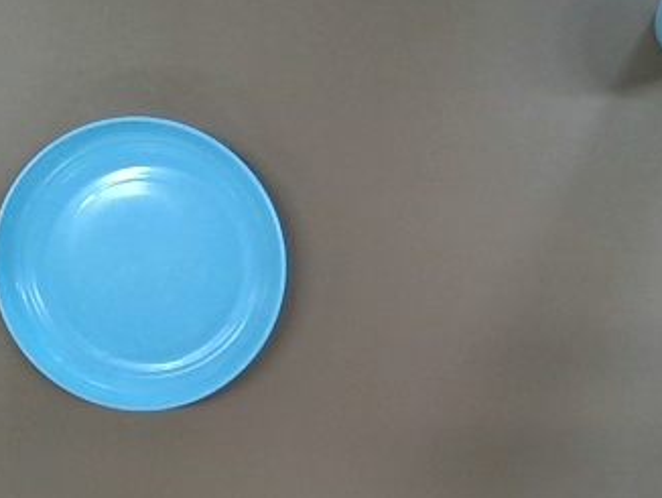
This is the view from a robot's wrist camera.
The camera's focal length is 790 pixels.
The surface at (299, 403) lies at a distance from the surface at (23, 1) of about 33.7cm.
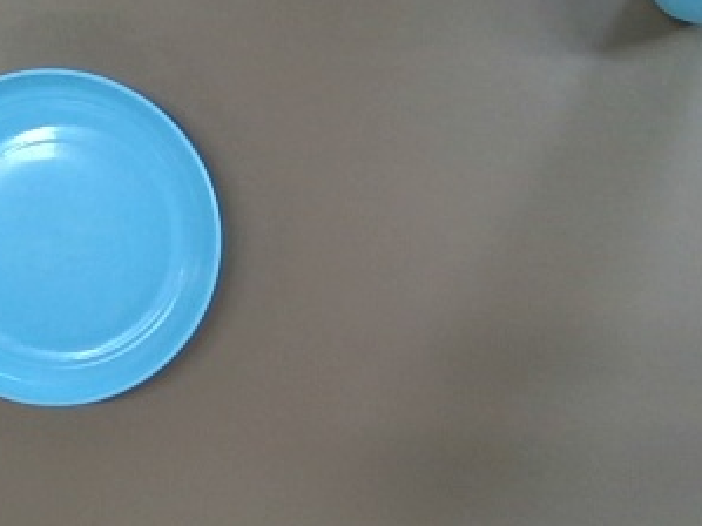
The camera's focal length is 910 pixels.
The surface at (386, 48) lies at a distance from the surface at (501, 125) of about 8.4cm.
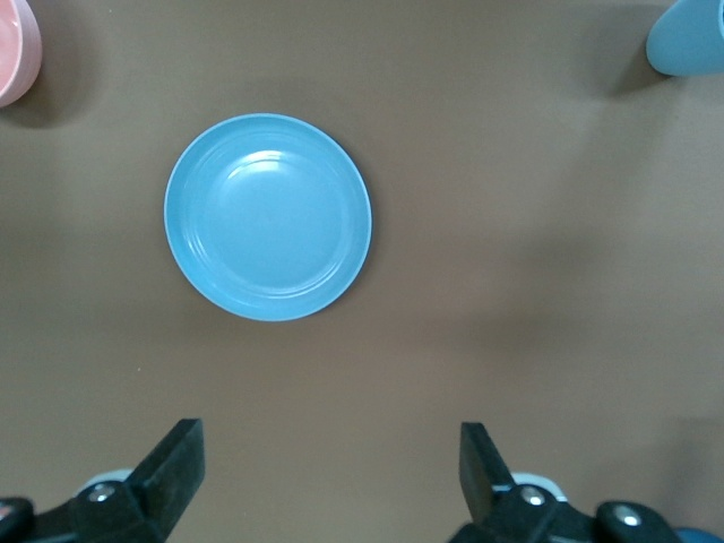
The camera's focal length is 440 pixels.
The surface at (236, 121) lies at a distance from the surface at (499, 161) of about 25.2cm.
